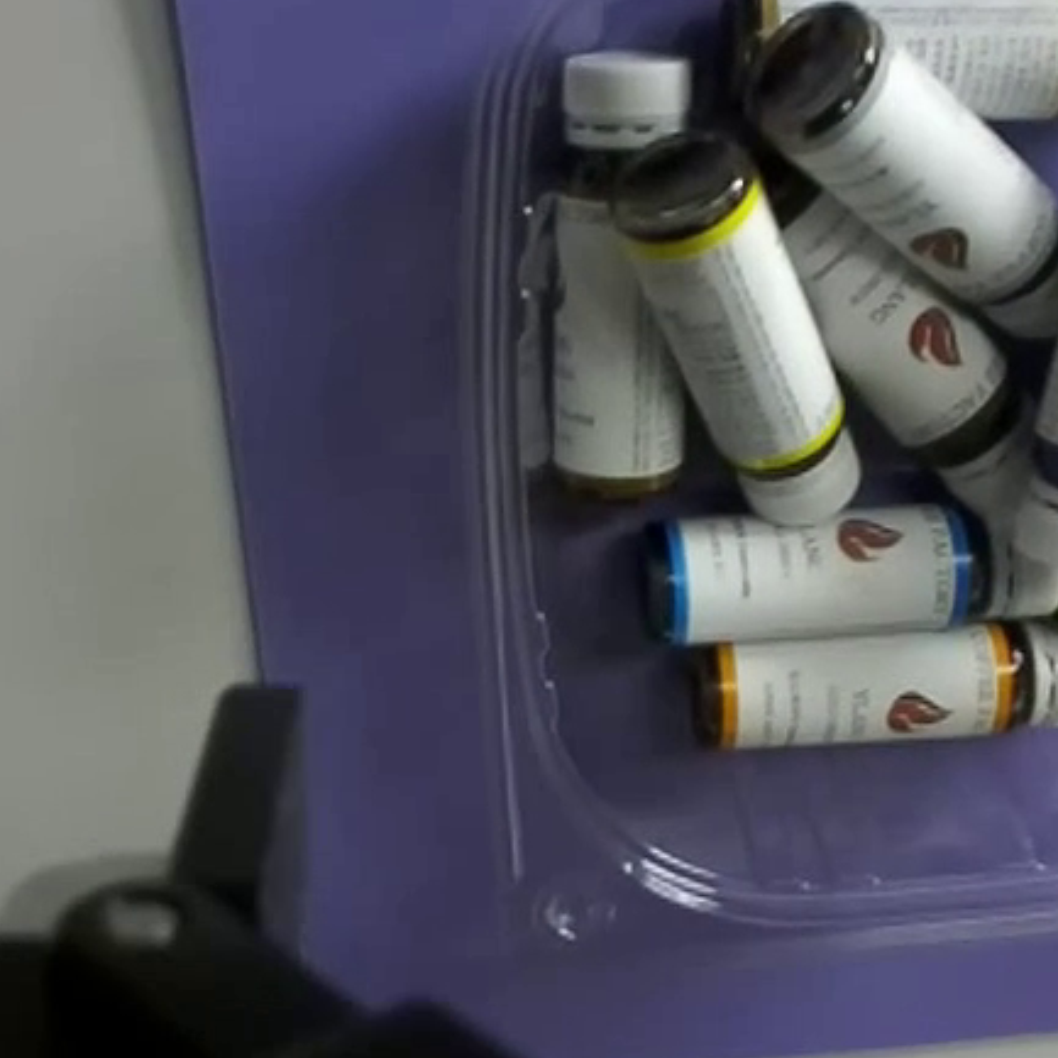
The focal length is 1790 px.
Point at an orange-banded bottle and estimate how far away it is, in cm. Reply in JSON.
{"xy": [873, 690], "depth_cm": 34.1}
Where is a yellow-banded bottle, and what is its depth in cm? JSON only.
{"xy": [744, 333], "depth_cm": 29.6}
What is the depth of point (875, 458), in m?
0.340
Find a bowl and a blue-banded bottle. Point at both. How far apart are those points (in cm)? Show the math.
Bowl: pixel (499, 602), depth ≈ 35.8 cm
Blue-banded bottle: pixel (817, 572), depth ≈ 33.2 cm
Gap in the image plane ≈ 5.9 cm
Depth gap = 35.8 − 33.2 = 2.6 cm
Total distance = √(gap in the image plane² + depth gap²) = √(5.9² + 2.6²) = 6.4 cm
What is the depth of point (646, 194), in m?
0.286
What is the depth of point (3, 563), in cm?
35.2
